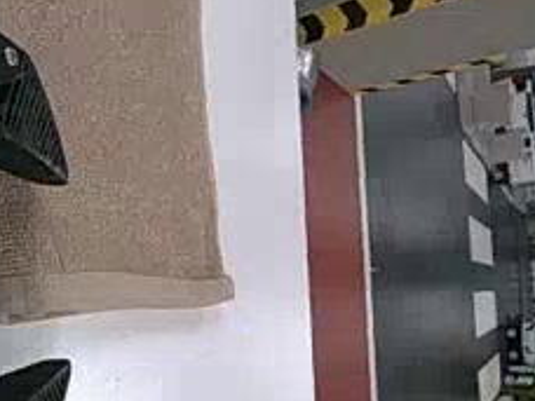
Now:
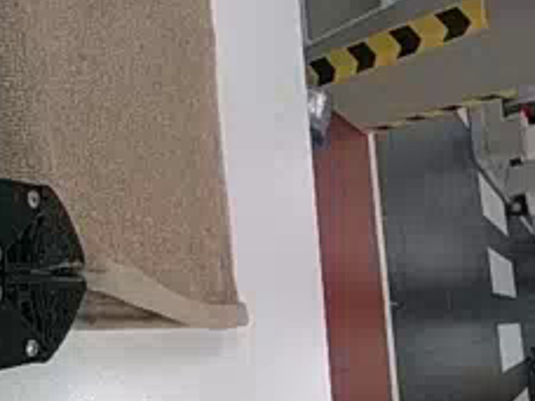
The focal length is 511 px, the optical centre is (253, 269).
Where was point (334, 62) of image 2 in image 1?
[324, 19]
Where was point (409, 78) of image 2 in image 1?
[401, 39]
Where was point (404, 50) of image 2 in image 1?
[396, 9]
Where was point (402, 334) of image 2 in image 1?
[381, 298]
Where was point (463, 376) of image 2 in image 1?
[438, 341]
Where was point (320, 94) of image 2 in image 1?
[307, 53]
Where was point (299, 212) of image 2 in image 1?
[287, 178]
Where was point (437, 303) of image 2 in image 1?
[416, 269]
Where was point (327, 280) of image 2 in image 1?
[309, 244]
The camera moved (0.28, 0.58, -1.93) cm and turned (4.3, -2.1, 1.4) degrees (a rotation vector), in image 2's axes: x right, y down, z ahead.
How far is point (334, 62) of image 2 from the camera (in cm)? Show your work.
Same point in image 1: (324, 19)
Lens distortion: small
Corrected for the turn = (324, 19) rotated by (-4.3, 2.1, -1.4) degrees = (335, 62)
Disparity in x = 335 - 334 = 1 px, too small to triangulate
Estimated depth ≈ 222.9 cm
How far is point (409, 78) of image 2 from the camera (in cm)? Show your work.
Same point in image 1: (401, 39)
Lens distortion: small
Corrected for the turn = (401, 39) rotated by (-4.3, 2.1, -1.4) degrees = (412, 78)
Disparity in x = 412 - 409 = 3 px, too small to triangulate
Estimated depth ≈ 231.6 cm
